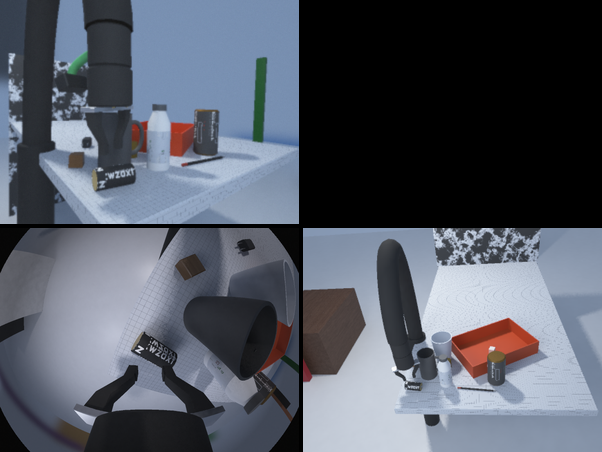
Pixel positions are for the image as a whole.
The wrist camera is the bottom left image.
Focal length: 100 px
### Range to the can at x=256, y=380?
145 millimetres

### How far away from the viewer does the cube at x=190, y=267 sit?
96 millimetres

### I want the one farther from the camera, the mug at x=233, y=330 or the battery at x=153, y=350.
the battery

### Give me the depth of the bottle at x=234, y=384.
90 millimetres

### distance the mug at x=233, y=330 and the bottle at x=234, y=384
94 millimetres

